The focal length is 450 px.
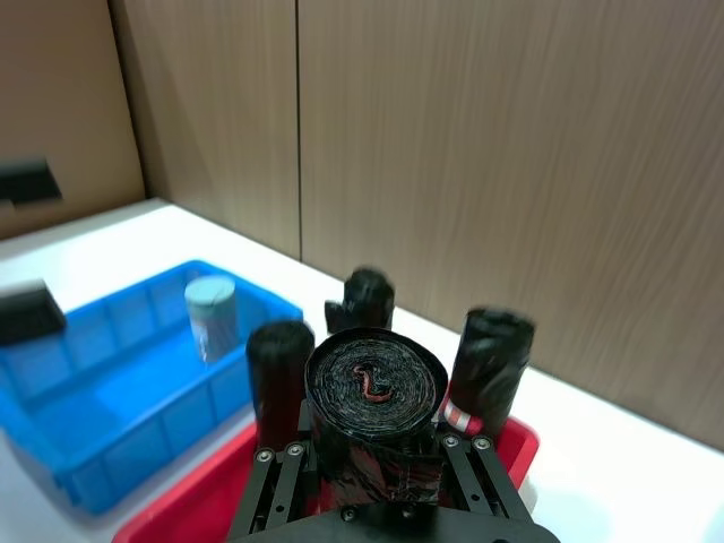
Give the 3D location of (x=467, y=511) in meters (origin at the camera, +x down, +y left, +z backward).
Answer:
(0.063, -0.028, -0.117)

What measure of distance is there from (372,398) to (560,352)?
40.9 centimetres

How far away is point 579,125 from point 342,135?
0.879ft

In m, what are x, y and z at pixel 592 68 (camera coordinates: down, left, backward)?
(-0.166, -0.189, -0.359)

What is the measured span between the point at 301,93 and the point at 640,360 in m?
0.479

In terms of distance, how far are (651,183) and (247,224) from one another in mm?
557

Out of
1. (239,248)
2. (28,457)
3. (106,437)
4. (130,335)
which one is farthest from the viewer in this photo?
(239,248)

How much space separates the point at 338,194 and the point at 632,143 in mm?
334

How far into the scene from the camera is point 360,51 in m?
0.482

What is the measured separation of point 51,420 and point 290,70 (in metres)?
0.455

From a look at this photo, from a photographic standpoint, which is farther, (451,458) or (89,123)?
(89,123)

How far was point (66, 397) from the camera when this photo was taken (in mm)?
422

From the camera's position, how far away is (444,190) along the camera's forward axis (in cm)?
48.7

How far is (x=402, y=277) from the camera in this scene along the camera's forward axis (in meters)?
0.573

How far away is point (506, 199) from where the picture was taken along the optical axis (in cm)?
44.8

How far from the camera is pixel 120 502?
33.9cm

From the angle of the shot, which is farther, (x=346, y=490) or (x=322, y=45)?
(x=322, y=45)

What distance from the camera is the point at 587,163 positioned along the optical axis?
38.8cm

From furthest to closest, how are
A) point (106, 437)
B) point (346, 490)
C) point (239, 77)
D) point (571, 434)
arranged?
point (239, 77) > point (571, 434) > point (106, 437) > point (346, 490)

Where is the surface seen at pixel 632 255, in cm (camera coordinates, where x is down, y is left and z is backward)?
(-1.5, -24.4, -39.5)

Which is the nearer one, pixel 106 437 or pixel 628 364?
pixel 106 437

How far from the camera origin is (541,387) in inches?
18.88

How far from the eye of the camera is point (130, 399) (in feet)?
1.402
